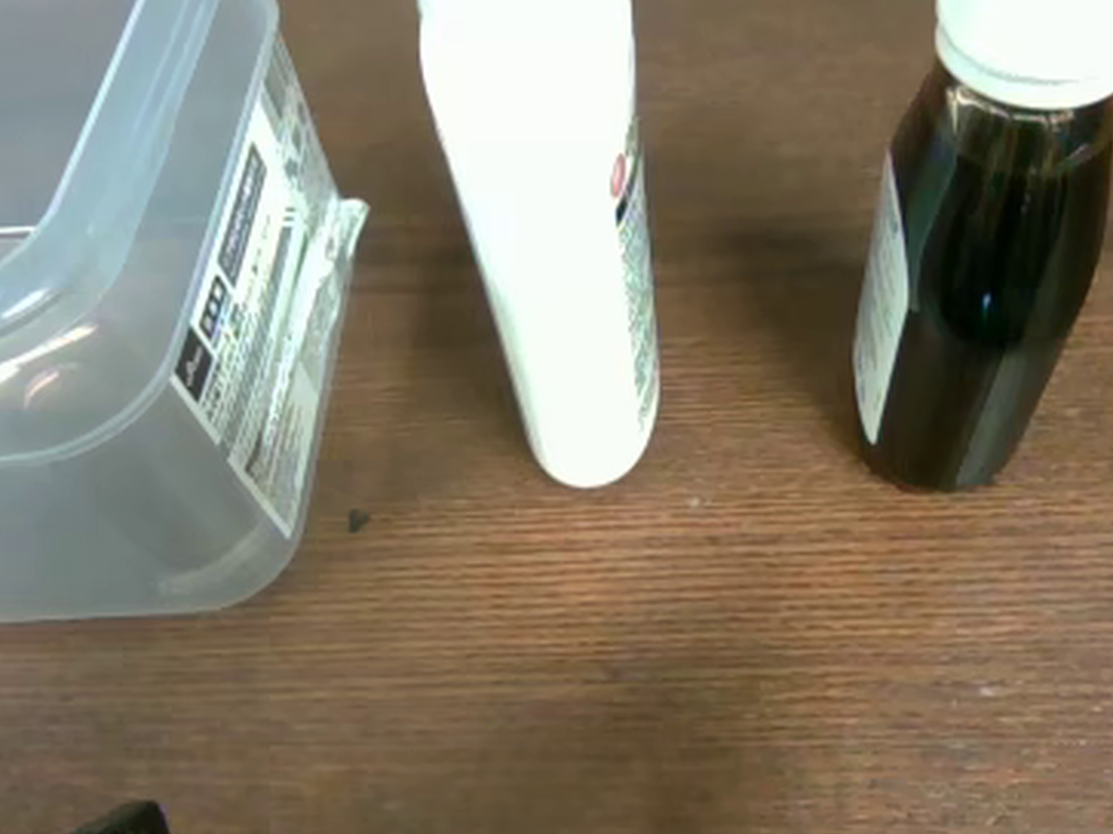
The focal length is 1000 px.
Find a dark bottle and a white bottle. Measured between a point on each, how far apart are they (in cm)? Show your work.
Dark bottle: at (1001, 157), depth ≈ 14.5 cm
White bottle: at (528, 26), depth ≈ 12.8 cm
Offset in the image plane ≈ 6.8 cm
Depth offset = 14.5 - 12.8 = 1.7 cm
Straight-line distance = √(offset in the image plane² + depth offset²) = √(6.8² + 1.7²) = 7.0 cm
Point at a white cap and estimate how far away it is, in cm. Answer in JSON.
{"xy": [1053, 7], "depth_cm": 12.6}
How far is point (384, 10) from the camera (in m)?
0.311
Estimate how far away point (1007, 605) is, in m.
0.197
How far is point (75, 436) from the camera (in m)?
0.140
